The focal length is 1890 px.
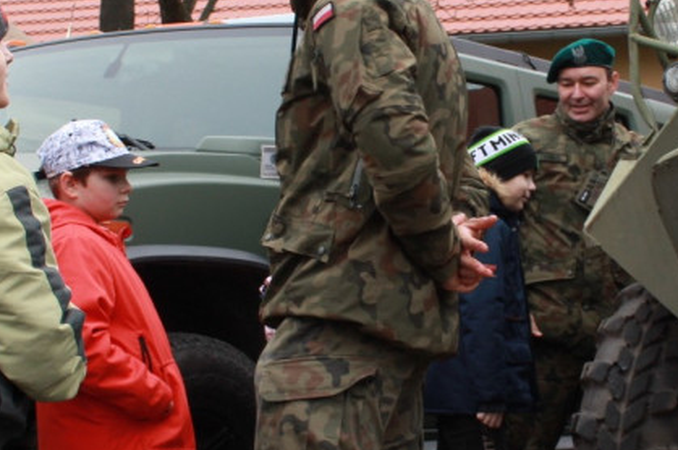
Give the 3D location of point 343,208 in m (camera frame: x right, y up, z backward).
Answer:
(0.01, 0.03, -3.65)

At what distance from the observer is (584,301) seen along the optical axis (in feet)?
19.6

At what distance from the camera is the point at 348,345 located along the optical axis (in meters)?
3.64

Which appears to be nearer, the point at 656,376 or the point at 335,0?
the point at 335,0

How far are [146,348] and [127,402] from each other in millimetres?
176

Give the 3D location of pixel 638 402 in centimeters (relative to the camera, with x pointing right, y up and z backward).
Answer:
(74, -44, -468)

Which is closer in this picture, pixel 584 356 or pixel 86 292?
pixel 86 292

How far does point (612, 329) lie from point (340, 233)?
1.47 m

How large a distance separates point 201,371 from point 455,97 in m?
1.82

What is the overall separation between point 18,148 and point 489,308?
1505mm

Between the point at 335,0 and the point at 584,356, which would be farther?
the point at 584,356

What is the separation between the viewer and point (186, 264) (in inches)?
213

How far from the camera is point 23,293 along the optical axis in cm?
309

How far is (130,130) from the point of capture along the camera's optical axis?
586cm

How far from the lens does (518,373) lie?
5.22m

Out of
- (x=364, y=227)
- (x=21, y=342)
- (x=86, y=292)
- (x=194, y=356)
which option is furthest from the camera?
(x=194, y=356)

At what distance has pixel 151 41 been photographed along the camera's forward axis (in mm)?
6245

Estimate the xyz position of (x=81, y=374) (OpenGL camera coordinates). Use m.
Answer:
(-0.44, -0.25, -3.22)

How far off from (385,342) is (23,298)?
0.84 m

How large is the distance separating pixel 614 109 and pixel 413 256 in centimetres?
306

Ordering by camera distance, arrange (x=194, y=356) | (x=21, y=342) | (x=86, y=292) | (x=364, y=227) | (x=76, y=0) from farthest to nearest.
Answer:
(x=76, y=0) > (x=194, y=356) > (x=86, y=292) > (x=364, y=227) > (x=21, y=342)

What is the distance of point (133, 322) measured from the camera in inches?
181

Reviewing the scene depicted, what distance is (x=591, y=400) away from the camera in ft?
15.7
